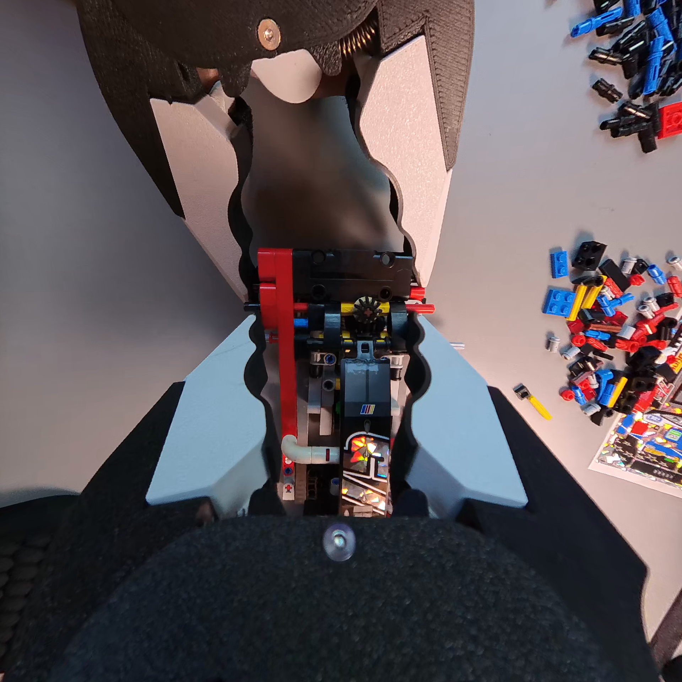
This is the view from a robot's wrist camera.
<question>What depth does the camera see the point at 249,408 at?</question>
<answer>8.0cm</answer>
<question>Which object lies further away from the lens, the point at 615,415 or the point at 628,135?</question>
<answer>the point at 615,415</answer>
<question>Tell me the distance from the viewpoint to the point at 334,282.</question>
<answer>13.7cm</answer>
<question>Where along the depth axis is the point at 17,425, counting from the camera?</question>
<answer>19.4cm</answer>
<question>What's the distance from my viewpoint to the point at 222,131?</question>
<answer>9.7cm</answer>
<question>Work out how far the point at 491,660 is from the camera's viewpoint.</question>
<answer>3.8cm</answer>
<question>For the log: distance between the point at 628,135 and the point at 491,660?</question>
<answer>25.6cm</answer>
